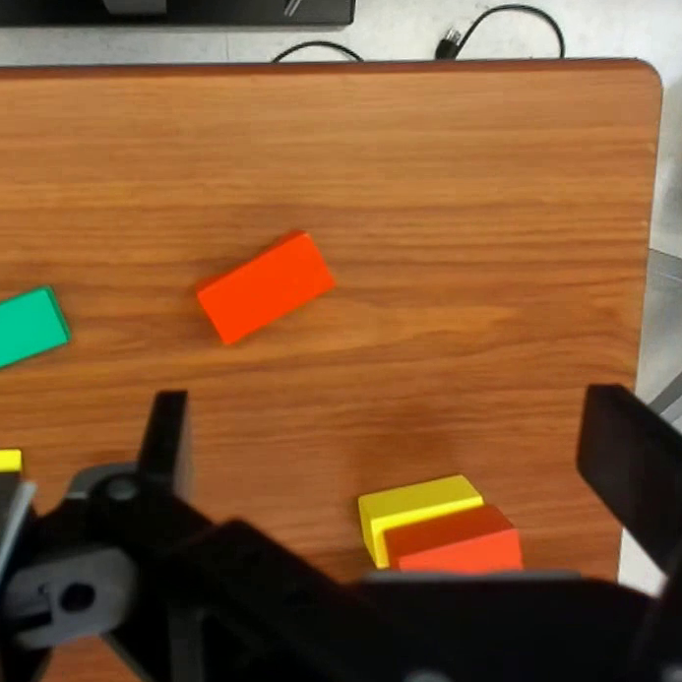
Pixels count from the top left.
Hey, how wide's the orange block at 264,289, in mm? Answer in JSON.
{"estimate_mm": 30}
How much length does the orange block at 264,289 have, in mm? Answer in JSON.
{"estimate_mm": 60}
